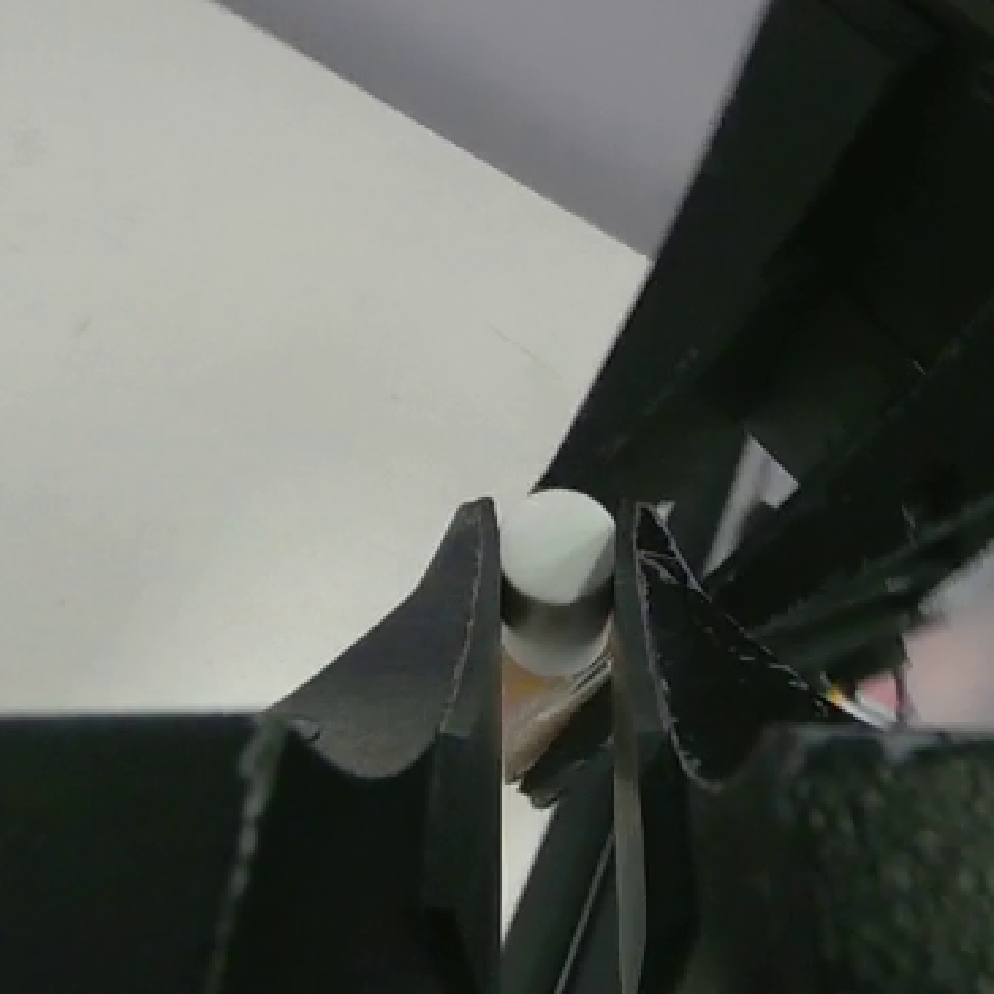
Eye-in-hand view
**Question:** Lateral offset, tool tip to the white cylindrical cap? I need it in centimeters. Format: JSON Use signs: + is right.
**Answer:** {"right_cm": -0.1}

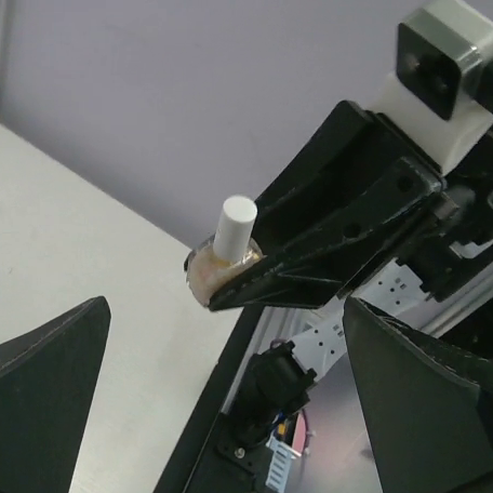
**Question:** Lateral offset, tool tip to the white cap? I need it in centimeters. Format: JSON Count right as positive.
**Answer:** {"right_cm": 0.5}

